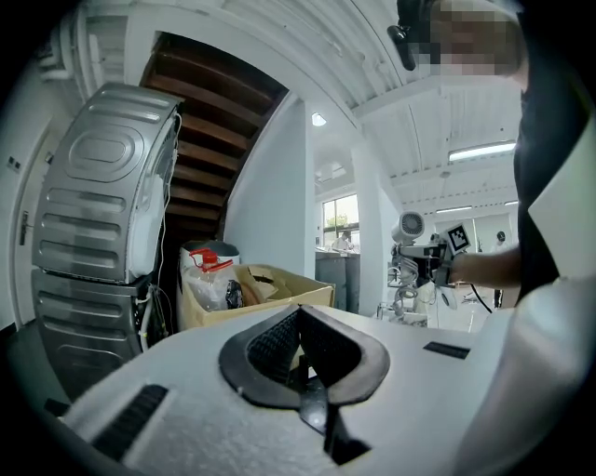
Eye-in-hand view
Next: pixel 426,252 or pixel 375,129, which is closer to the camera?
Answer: pixel 426,252
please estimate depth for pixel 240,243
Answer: about 61.2 in
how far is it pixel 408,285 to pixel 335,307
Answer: about 39.2 in
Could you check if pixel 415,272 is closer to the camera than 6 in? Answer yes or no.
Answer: no
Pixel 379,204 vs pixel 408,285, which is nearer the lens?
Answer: pixel 408,285
